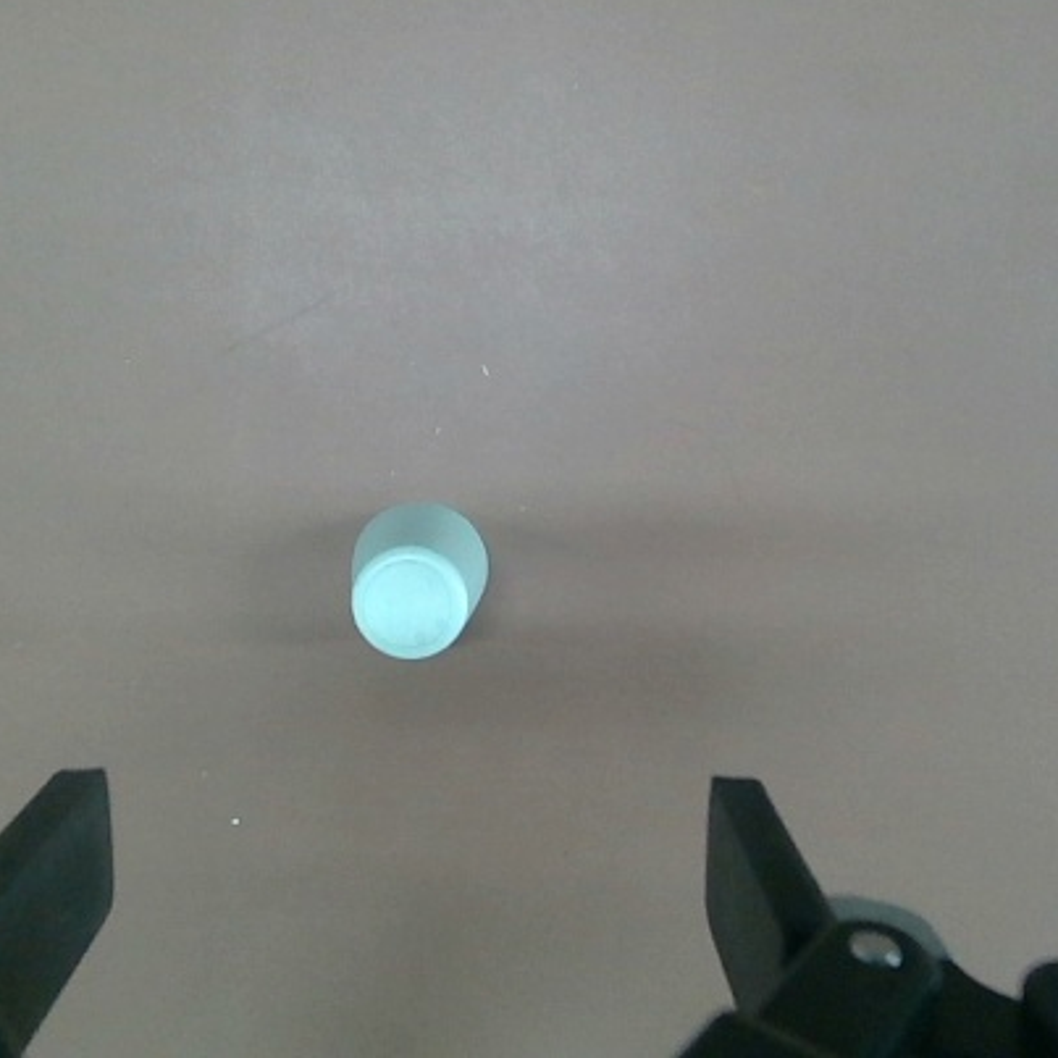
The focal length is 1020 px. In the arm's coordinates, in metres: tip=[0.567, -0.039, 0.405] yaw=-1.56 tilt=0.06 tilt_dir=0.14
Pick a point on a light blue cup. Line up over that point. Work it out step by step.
Light blue cup: at (418, 557)
Going straight down, the gripper lands at: (466, 495)
Offset right in the image ≈ -0.021 m
Offset up in the image ≈ -0.020 m
Image right, in the arm's axes = (cos(yaw), sin(yaw)) = (cos(-1.56), sin(-1.56)) = (0.011, -1.000)
Image up, in the arm's axes = (-sin(yaw), cos(yaw)) = (1.000, 0.011)
Move = offset right · image right + offset up · image up = -0.021 · (0.011, -1.000) + (-0.020) · (1.000, 0.011) = (-0.020, 0.021) m
Goal = tip + move = (0.567, -0.039) + (-0.020, 0.021) = (0.547, -0.018) m
Length of the move = √((-0.020)² + 0.021²) = 0.029 m
Lined up already (within 0.02 m)? 0.029 ≥ 0.02, so no
